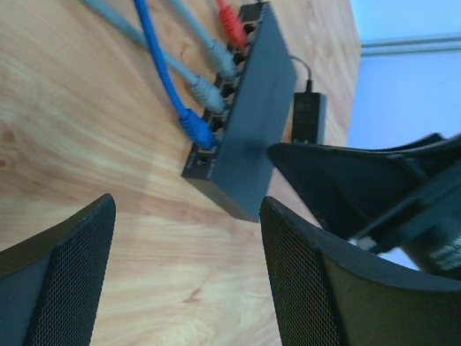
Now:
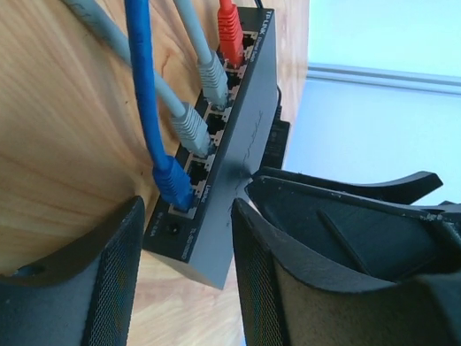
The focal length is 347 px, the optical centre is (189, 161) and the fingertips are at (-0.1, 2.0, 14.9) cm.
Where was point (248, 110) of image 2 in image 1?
[256, 78]
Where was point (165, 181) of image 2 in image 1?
[186, 124]
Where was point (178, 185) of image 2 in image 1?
[197, 128]
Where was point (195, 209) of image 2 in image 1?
[216, 147]
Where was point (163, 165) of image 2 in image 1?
[183, 114]
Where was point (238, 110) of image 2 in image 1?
[244, 79]
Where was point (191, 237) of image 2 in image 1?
[213, 164]
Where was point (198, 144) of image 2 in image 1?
[212, 103]
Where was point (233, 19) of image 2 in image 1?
[229, 15]
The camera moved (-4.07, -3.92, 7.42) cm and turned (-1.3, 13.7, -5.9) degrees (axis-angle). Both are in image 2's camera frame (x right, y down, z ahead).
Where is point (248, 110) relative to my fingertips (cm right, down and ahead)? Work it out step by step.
In image 1: (256, 78)
Lens distortion: small
With the camera's turn undone = (256, 78) rotated by (1.3, -13.7, 5.9) degrees = (181, 74)
Parallax in x = 181 - 248 = -67 px
Pixels from centre = 181 - 189 = -8 px
Depth = (focal length × move right - pixels from centre × move ahead) / parallax = (347 × (-4.07) - (-8) × 7.42) / (-67) = (-1412.29 - (-59.36)) / (-67) = -1352.93 / (-67) = 20.2 cm
Right of the camera = (x - centre x) × depth / focal length = (248 - 189) × 20.2 / 347 = 3.4 cm
Down from the camera = (y - centre y) × depth / focal length = (110 - 161) × 20.2 / 347 = -3.0 cm
Offset = (right, down, depth) - fingertips = (3.4, -3.0, 20.2) - (-0.1, 2.0, 14.9) = (3.5, -5.0, 5.3) cm
Between the fingers? no
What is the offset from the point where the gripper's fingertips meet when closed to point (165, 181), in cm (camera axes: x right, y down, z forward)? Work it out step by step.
In image 1: (186, 124)
Lens distortion: small
With the camera's turn undone = (186, 124) rotated by (1.3, -13.7, 5.9) degrees = (106, 110)
Parallax in y = 110 - 181 = -71 px
Pixels from centre = 110 - 161 = -51 px
Depth = (focal length × move down - pixels from centre × move ahead) / parallax = (347 × (-3.92) - (-51) × 7.42) / (-71) = (-1360.24 - (-378.42)) / (-71) = -981.82 / (-71) = 13.8 cm
Right of the camera = (x - centre x) × depth / focal length = (165 - 189) × 13.8 / 347 = -1.0 cm
Down from the camera = (y - centre y) × depth / focal length = (181 - 161) × 13.8 / 347 = 0.8 cm
Offset = (right, down, depth) - fingertips = (-1.0, 0.8, 13.8) - (-0.1, 2.0, 14.9) = (-0.9, -1.2, -1.1) cm
Between the fingers? maybe
